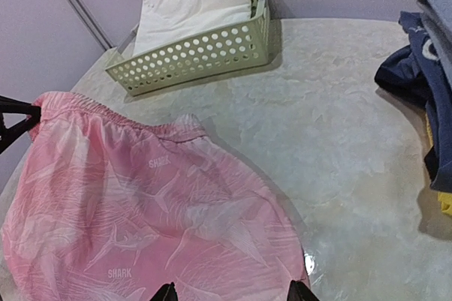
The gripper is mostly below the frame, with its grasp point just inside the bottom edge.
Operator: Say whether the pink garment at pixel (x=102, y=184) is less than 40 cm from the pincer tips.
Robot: Yes.
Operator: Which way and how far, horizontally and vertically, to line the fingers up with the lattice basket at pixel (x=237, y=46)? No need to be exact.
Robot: 1 cm to the right; 10 cm up.
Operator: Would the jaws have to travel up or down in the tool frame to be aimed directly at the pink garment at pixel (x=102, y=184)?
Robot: Down.
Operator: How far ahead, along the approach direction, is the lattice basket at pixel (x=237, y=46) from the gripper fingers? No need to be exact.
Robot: 31 cm.
